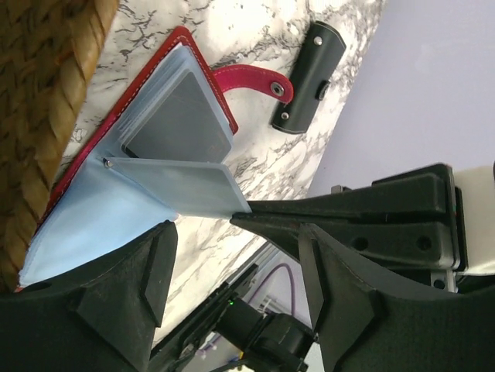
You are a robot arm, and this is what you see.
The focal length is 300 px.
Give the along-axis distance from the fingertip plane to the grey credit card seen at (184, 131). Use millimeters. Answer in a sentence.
The remaining forward travel before the fingers are even with the grey credit card seen at (184, 131) is 72 millimeters.
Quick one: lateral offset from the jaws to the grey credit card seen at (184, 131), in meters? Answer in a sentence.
The side offset from the fingertips to the grey credit card seen at (184, 131) works out to 0.035 meters left.
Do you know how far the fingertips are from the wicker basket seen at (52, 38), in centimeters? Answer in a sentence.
Measured from the fingertips, the wicker basket seen at (52, 38) is 10.5 centimeters away.
